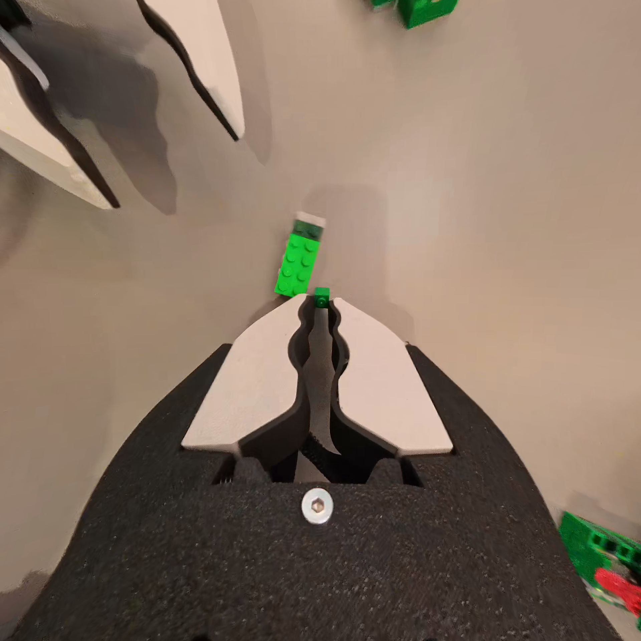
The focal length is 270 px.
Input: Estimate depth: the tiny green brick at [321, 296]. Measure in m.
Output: About 0.139 m.
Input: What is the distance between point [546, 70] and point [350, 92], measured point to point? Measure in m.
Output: About 0.126 m.
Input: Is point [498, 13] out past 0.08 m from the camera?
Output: Yes.
